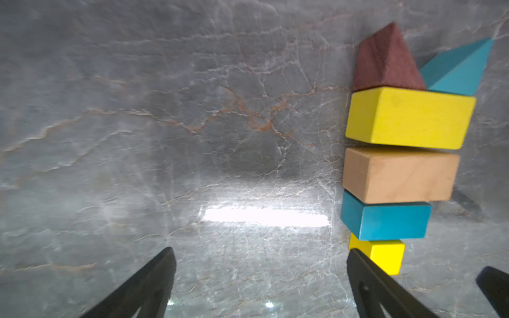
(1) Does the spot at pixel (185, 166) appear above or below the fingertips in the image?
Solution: above
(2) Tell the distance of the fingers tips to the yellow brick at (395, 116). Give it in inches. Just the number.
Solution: 4.1
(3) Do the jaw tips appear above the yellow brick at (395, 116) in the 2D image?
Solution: no
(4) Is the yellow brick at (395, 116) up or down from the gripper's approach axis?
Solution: up
